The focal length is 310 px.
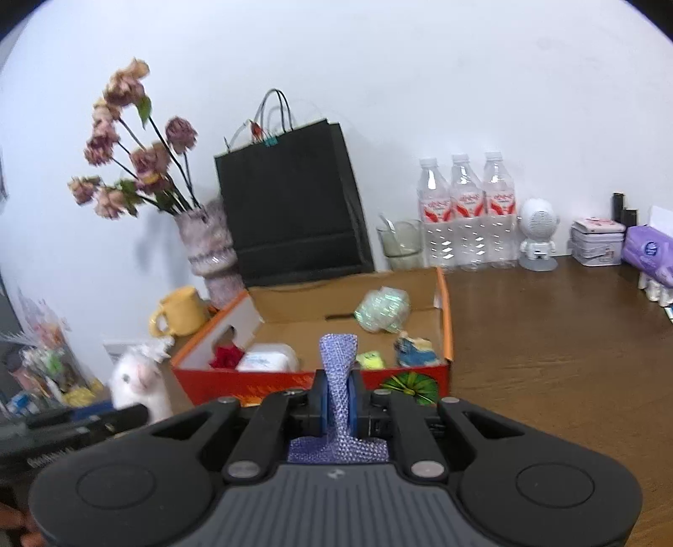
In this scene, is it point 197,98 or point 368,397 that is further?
point 197,98

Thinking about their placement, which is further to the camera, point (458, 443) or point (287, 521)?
point (458, 443)

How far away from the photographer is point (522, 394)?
0.912 feet

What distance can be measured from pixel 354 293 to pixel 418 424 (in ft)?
1.389

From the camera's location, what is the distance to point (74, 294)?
1.050 meters

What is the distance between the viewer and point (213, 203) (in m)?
0.599

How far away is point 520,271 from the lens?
0.527 meters

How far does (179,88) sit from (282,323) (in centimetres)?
64.1

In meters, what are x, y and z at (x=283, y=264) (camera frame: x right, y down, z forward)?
(-0.106, -0.072, 0.598)

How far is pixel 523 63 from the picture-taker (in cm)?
39.4

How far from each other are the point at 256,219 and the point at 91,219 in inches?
30.80

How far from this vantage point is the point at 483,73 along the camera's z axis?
0.432 m

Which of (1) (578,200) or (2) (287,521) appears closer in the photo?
(2) (287,521)

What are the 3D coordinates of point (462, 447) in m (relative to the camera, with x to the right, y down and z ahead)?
(0.030, 0.035, 0.066)

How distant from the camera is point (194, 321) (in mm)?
619

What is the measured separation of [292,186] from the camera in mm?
526

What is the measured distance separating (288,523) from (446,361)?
239mm

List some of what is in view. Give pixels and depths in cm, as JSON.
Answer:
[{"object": "purple knit cloth", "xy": [337, 379], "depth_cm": 12.7}, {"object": "blurry blue-yellow toy", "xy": [414, 351], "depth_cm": 34.7}]
